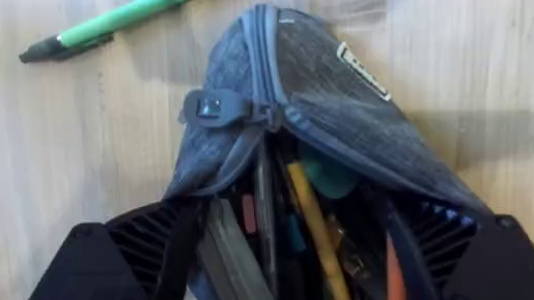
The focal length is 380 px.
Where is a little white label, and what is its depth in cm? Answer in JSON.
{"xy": [345, 56], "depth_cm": 19.6}
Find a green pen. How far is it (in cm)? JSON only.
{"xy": [90, 34], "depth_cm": 24.4}
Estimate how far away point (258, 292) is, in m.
0.20
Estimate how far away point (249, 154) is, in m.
0.19
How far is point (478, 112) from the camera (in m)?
0.23
